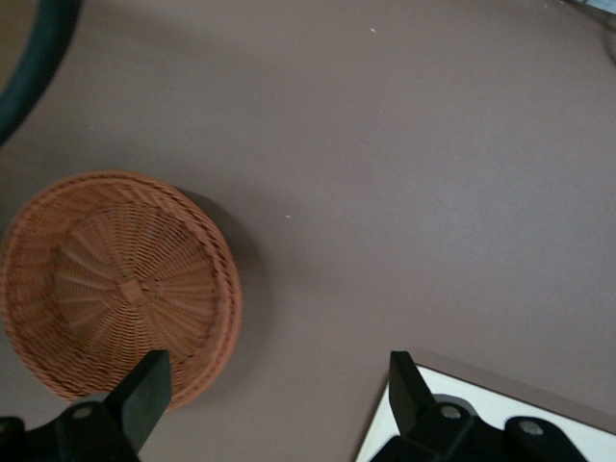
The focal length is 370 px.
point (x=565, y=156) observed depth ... 0.431m.
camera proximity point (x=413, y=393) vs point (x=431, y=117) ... Point (x=413, y=393).
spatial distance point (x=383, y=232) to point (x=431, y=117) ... 0.145m.
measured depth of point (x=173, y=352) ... 0.474m.
